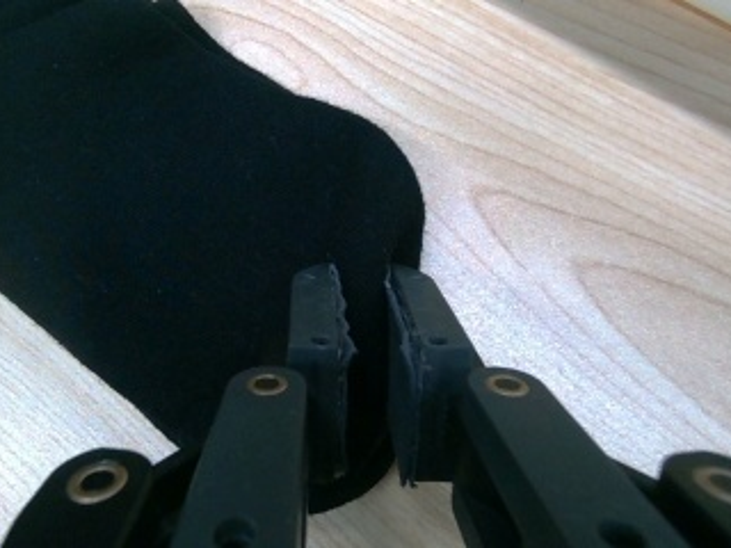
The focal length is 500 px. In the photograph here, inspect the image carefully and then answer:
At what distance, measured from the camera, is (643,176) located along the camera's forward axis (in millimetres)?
123

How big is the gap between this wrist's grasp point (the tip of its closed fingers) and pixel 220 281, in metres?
0.031

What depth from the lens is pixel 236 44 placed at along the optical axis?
131mm

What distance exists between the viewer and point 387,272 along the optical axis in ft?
0.317

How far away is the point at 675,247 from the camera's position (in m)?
0.119

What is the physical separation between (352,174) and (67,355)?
76mm

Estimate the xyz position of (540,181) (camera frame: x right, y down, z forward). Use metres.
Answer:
(0.041, -0.022, 0.123)

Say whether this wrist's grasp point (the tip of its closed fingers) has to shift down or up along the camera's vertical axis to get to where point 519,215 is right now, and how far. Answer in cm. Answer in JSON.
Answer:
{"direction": "up", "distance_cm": 2.0}

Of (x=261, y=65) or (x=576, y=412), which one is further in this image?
(x=261, y=65)

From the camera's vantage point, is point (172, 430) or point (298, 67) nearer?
point (172, 430)

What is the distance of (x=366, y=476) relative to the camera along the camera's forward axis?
0.094 m

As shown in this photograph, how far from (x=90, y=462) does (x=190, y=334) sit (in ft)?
0.145

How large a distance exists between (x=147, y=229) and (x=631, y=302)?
10.9 cm

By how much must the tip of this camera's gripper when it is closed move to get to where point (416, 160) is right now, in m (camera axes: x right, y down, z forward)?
(0.015, -0.034, 0.012)

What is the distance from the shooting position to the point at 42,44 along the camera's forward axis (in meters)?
0.123

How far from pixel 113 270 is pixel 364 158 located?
59 mm

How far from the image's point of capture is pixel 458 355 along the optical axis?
0.071m

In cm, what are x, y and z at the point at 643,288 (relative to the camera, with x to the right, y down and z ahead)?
(6.1, 0.3, 11.7)

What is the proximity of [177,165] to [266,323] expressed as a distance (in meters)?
0.043

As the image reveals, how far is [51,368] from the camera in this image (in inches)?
4.51

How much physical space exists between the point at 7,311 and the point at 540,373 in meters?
0.127

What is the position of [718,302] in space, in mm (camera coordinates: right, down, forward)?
(76, 6, 116)

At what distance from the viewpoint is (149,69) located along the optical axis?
11.9cm

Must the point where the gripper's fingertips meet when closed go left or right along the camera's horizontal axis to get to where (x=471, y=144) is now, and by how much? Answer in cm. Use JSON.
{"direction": "right", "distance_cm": 2.8}
